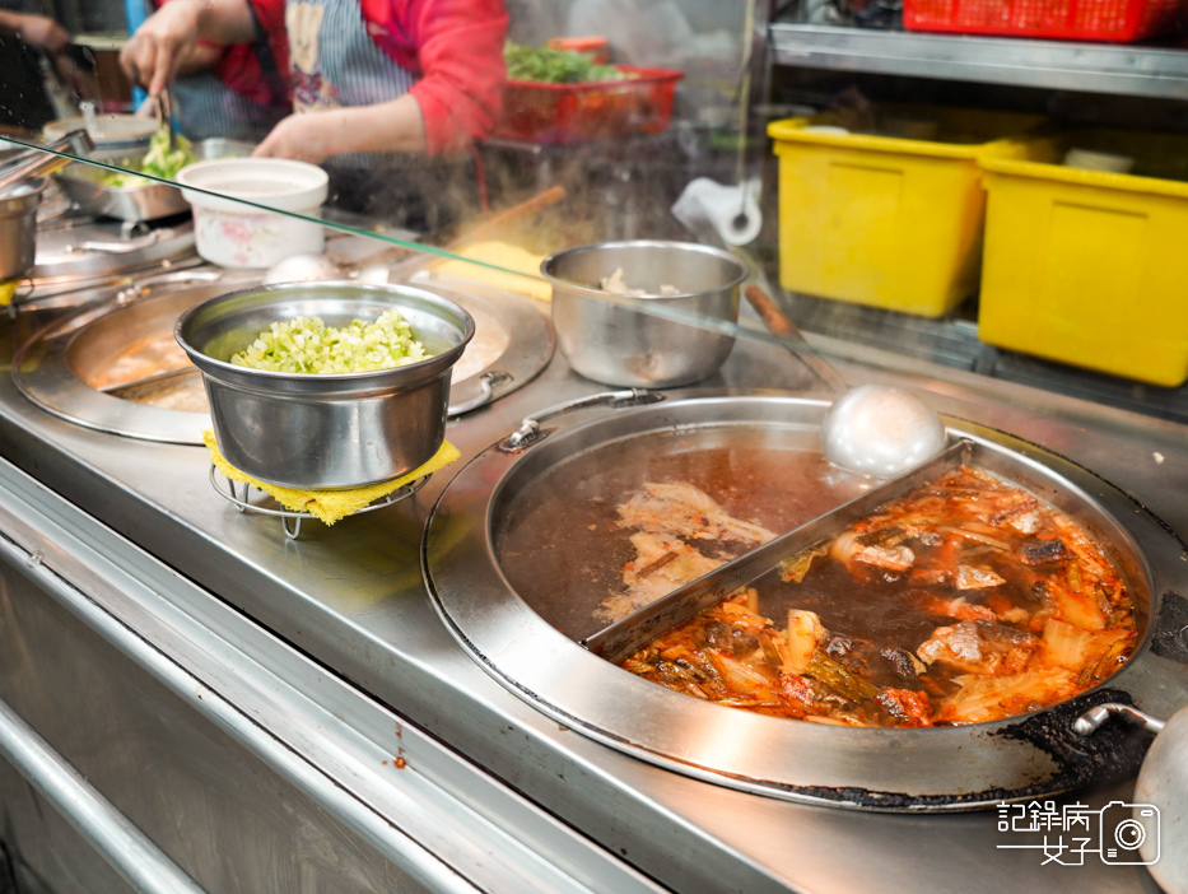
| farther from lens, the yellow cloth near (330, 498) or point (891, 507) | point (891, 507) |
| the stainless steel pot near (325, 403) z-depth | 0.915 m |
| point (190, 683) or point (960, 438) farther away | point (960, 438) |
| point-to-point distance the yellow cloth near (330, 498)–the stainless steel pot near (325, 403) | 0.083 m |
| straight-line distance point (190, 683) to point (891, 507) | 0.598 m |
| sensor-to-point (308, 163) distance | 1.322 m |
